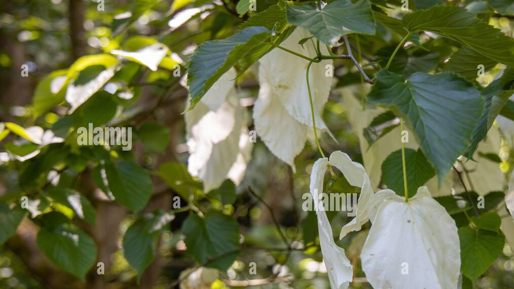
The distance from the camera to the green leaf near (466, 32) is 54.4 centimetres.
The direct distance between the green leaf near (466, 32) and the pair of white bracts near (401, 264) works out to 15.4 centimetres.
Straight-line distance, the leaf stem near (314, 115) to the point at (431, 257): 14.8 centimetres.
